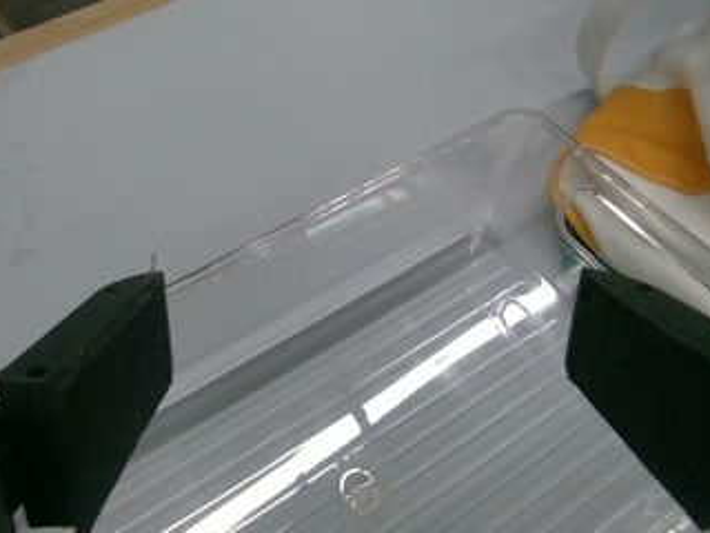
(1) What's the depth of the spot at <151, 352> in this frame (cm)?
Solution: 8.4 centimeters
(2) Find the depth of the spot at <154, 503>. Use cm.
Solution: 18.9 centimeters
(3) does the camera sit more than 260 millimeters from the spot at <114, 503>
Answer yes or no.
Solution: no
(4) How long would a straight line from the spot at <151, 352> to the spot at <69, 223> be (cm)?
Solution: 22.4 centimeters
